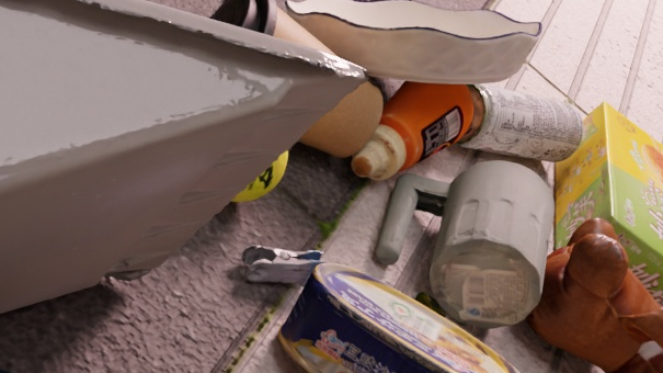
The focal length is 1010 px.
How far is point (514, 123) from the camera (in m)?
0.888
